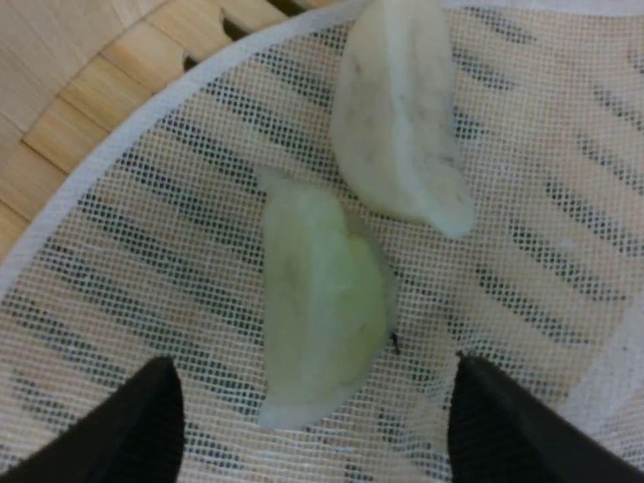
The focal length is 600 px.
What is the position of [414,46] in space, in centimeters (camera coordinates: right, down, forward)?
(2.2, -4.6, 14.4)

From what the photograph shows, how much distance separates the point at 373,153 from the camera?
0.468 feet

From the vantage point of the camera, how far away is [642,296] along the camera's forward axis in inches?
5.67

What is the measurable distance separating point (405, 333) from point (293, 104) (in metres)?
0.060

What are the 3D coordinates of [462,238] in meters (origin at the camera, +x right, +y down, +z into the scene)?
(0.033, -0.001, 0.142)

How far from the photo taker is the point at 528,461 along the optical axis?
0.084 m

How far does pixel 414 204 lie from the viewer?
0.463 feet

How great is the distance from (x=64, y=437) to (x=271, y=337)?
0.057m

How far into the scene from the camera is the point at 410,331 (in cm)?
13.8

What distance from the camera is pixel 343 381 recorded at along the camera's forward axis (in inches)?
5.26

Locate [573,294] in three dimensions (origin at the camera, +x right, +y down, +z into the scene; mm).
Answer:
(58, 12, 143)

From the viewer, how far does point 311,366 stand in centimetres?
13.3

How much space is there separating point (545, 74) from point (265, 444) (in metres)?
0.110

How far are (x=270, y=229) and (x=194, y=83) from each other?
3.9cm

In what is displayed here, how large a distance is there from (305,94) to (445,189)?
1.58 inches

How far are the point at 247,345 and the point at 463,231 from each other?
5.6 cm

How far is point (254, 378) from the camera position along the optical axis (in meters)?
0.132

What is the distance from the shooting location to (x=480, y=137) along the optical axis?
0.485 feet

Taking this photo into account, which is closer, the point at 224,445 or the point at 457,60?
the point at 224,445
